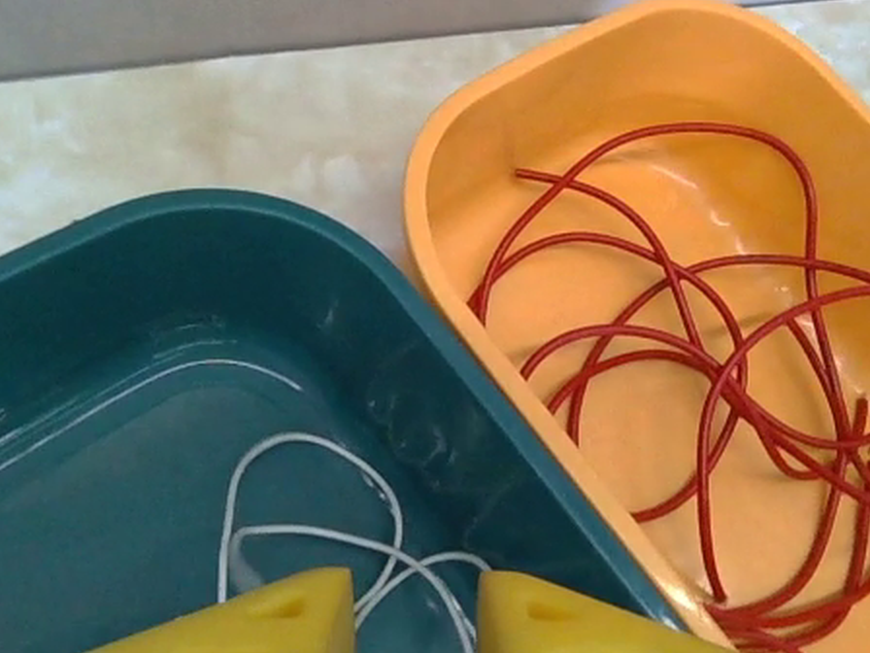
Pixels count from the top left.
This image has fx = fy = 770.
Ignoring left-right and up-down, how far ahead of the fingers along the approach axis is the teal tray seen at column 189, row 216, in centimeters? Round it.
9

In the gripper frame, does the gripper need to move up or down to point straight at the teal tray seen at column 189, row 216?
up

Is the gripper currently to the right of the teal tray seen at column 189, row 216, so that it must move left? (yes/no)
Yes

